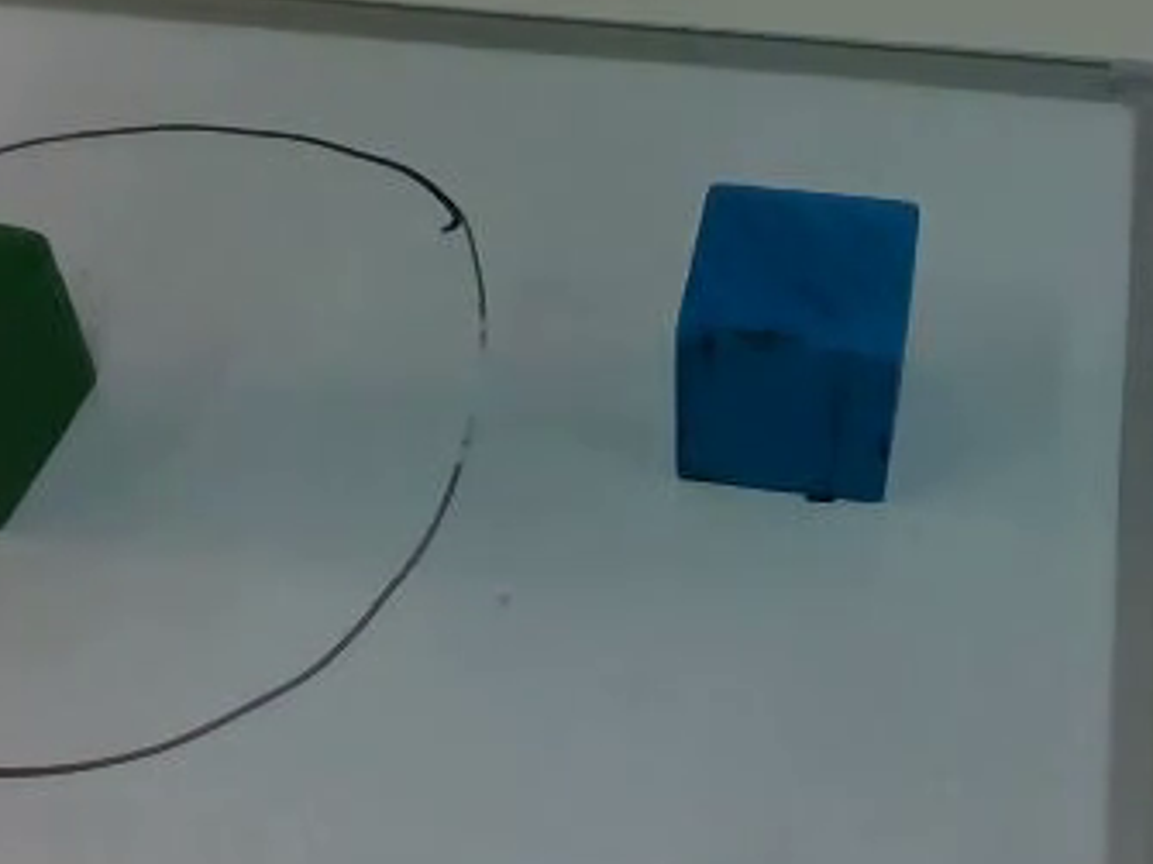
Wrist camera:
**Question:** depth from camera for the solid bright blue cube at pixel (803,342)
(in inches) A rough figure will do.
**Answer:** In this image, the depth of the solid bright blue cube at pixel (803,342) is roughly 18 in.

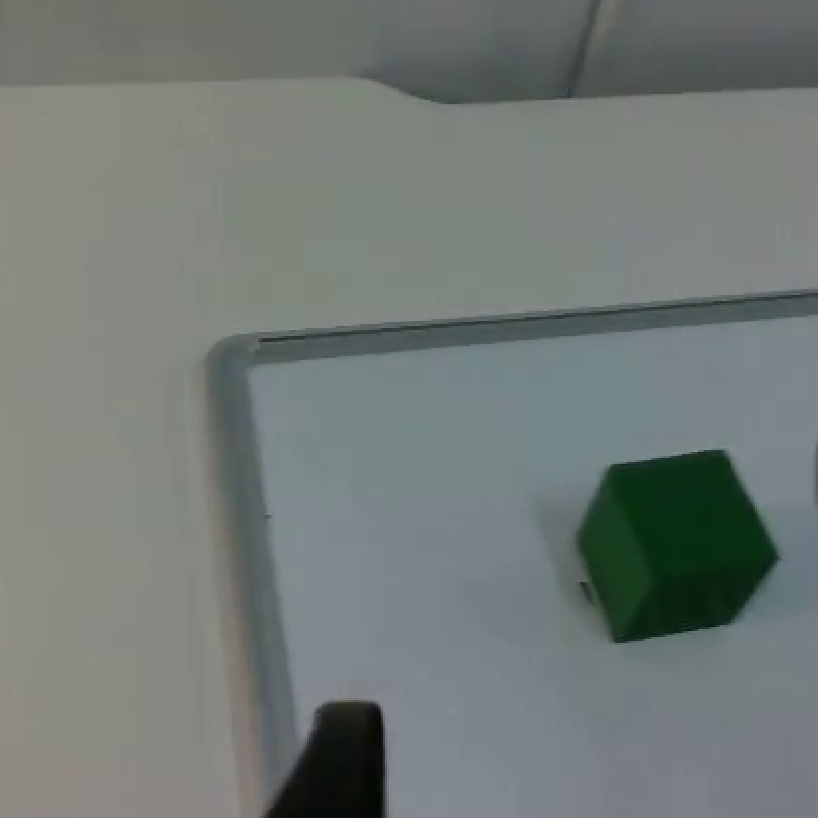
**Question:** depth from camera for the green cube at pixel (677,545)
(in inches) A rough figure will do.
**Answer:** In this image, the depth of the green cube at pixel (677,545) is roughly 17 in.

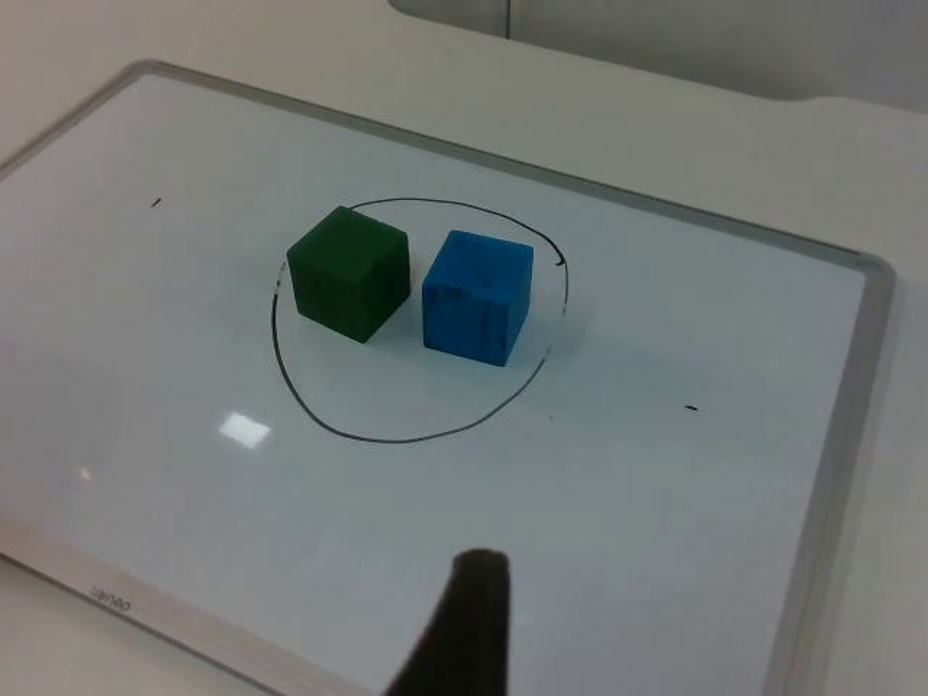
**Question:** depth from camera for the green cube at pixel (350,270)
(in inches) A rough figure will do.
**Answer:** In this image, the depth of the green cube at pixel (350,270) is roughly 19 in.

